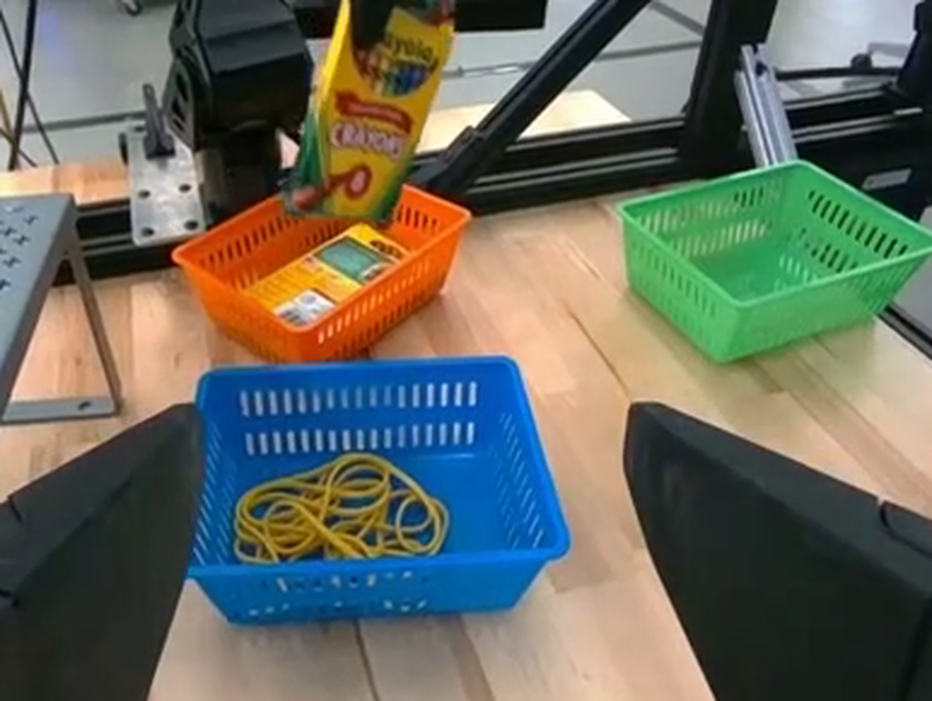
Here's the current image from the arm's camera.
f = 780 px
Input: Teleop check: in the wrist view, should I jog up or down to line up with the yellow-orange printed box at x=368, y=95, and how far (centimetres)? Format: JSON Use signs: + is up.
Output: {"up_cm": 1.7}
Input: Distance from the jaw tips to the yellow-orange printed box at x=368, y=95 along the approach axis (centimetres)? Format: JSON
Output: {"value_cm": 29.1}
